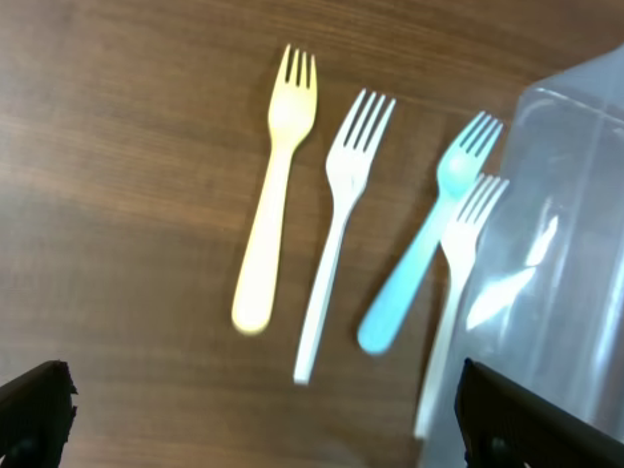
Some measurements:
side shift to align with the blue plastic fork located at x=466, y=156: 12.3 cm to the right
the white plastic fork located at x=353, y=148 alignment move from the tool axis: 5.0 cm to the right / 0.4 cm up
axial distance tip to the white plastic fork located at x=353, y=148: 17.5 cm
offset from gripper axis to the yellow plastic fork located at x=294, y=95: 1.5 cm to the right / 3.4 cm up
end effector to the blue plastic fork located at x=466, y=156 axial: 18.8 cm
